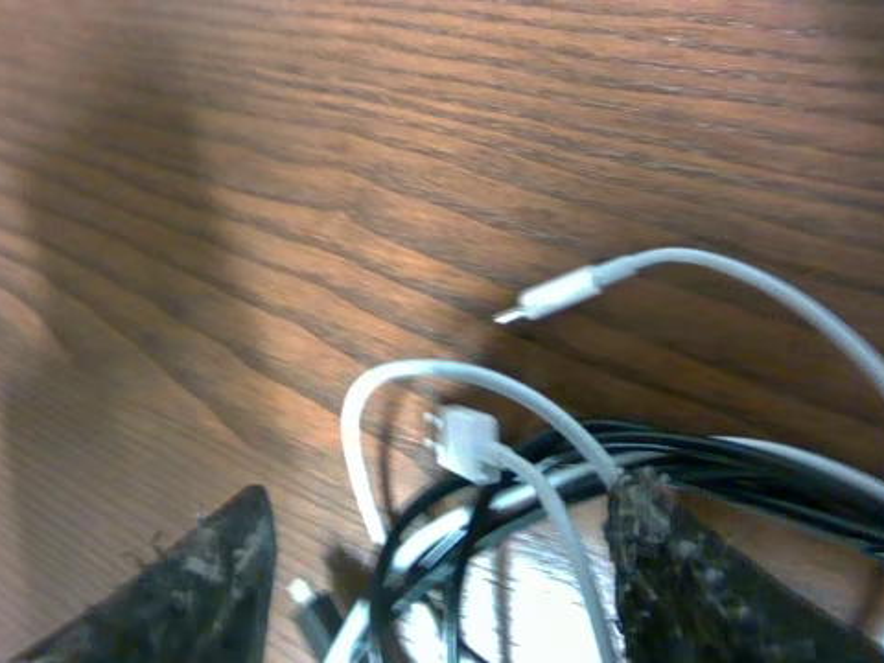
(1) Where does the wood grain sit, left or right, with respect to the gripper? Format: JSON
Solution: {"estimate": "left"}
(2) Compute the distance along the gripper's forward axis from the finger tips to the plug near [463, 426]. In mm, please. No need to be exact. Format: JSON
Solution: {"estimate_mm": 50}
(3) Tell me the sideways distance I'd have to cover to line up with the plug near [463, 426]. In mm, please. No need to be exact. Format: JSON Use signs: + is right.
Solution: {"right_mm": 8}
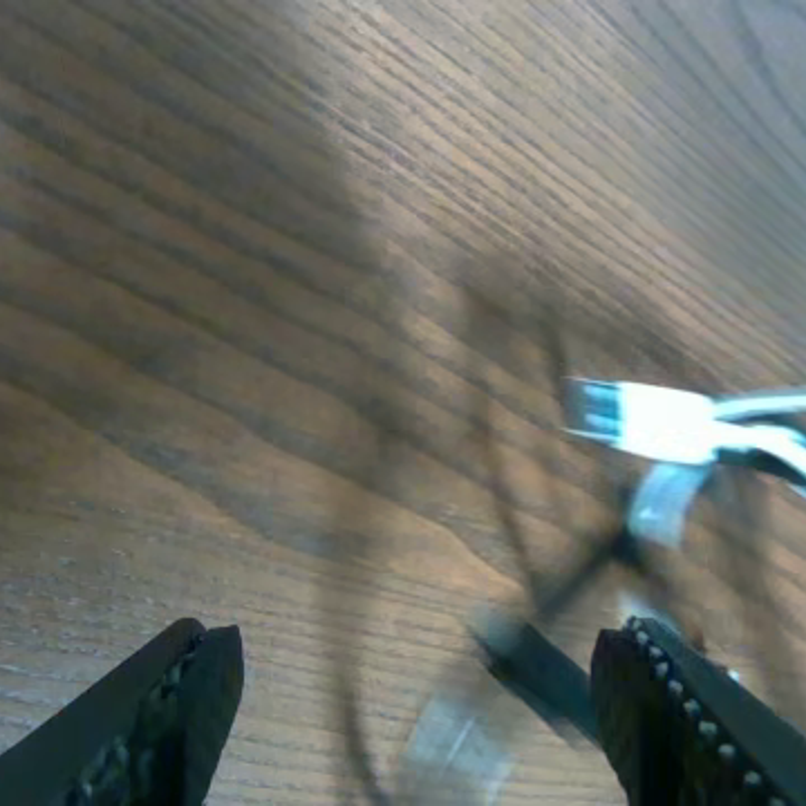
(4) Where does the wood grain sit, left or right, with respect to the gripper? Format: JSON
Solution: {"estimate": "left"}
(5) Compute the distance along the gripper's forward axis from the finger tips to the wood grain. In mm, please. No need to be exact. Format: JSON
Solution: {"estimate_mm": 84}
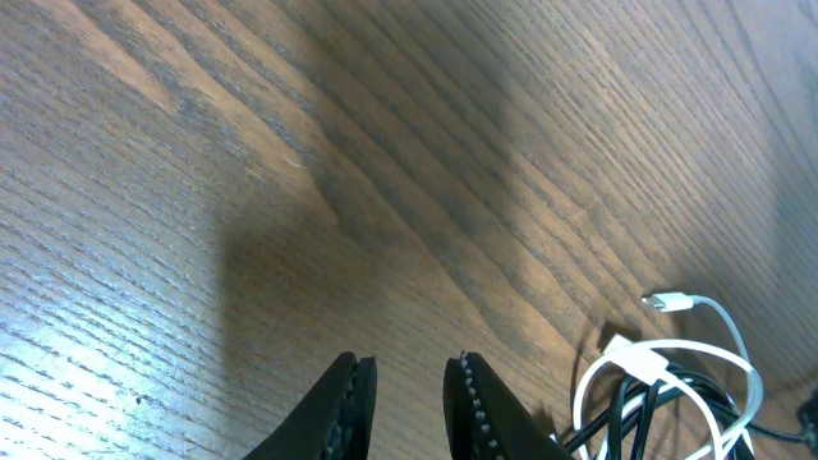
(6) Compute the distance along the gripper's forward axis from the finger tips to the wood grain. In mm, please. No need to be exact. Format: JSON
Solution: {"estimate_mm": 76}
